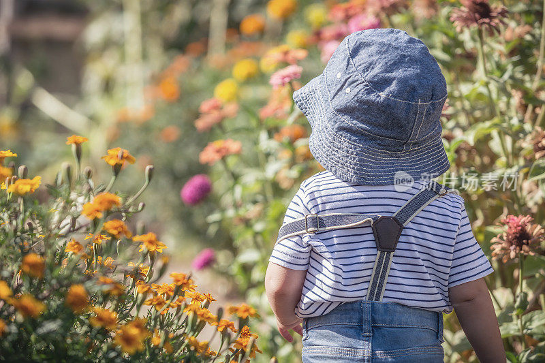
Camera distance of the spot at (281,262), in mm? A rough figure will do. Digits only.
1130
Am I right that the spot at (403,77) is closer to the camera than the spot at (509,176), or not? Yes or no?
Yes.
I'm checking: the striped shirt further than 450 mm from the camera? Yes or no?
Yes.
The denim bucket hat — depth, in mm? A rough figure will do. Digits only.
1100
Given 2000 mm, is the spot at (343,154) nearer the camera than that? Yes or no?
Yes.
